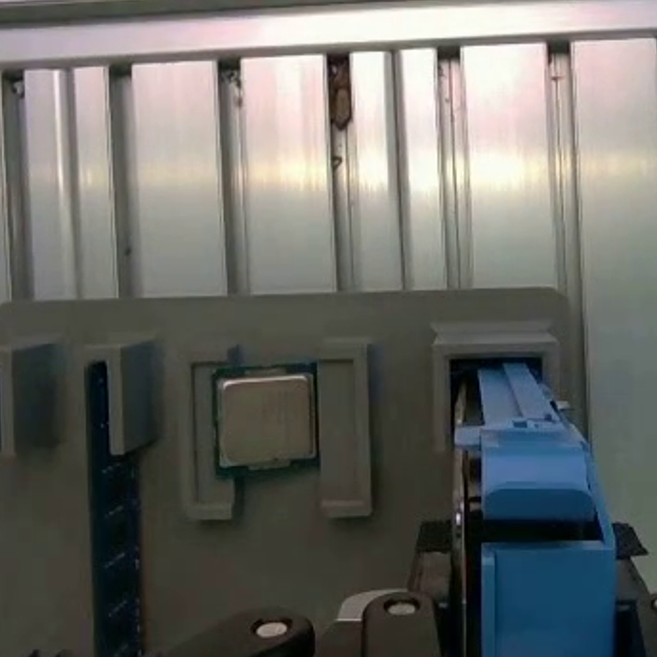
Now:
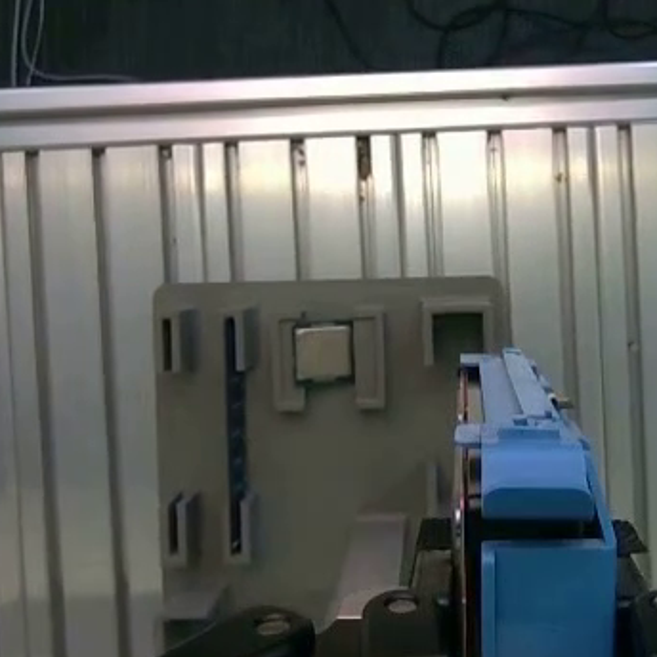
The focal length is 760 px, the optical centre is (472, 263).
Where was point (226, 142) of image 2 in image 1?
[112, 66]
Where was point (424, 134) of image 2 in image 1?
[441, 52]
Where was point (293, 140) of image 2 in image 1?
[222, 62]
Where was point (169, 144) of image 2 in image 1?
[19, 70]
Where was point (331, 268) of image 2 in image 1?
[284, 279]
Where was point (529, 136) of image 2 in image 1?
[618, 53]
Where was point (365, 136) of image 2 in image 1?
[342, 54]
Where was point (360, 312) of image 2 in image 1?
[329, 350]
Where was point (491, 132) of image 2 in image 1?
[554, 47]
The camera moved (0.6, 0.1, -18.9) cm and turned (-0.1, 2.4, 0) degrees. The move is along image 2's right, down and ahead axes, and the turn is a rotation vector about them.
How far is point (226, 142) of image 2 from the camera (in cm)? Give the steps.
In image 1: (112, 66)
Lens distortion: small
With the camera's turn undone = (112, 66) rotated by (0.1, -2.4, 0) degrees = (72, 60)
Parallax in x = 72 − 226 = -154 px
Pixels from centre = 72 − 472 = -400 px
Depth = (focal length × move right − pixels from centre × move ahead) / parallax = (760 × 0.6 − (-400) × (-18.9)) / (-154) = (456 − 7560) / (-154) = -7104 / (-154) = 46.1 cm
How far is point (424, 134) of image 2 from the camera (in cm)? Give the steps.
In image 1: (441, 52)
Lens distortion: small
With the camera's turn undone = (441, 52) rotated by (0.1, -2.4, 0) degrees = (409, 50)
Parallax in y = 50 − 134 = -84 px
Pixels from centre = 50 − 263 = -213 px
Depth = (focal length × move down − pixels from centre × move ahead) / parallax = (760 × 0.1 − (-213) × (-18.9)) / (-84) = (76 − 4025.7) / (-84) = -3949.7 / (-84) = 47.0 cm
